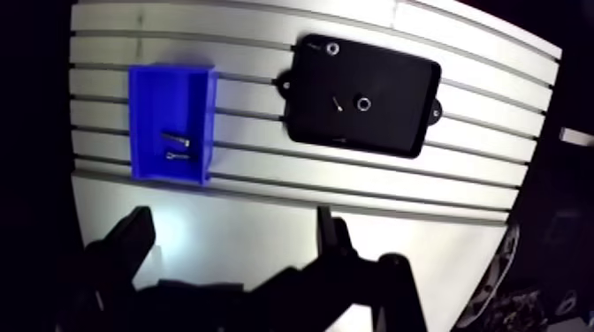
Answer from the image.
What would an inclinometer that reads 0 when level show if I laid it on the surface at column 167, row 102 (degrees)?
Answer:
~5 degrees
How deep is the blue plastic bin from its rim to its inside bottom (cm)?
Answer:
~7.1 centimeters
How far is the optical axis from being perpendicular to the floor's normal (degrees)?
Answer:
~68 degrees
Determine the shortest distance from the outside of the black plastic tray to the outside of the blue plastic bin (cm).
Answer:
~8.0 centimeters
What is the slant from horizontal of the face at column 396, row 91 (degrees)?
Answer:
~1 degree
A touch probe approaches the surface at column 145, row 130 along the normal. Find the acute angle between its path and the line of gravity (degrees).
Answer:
~89 degrees
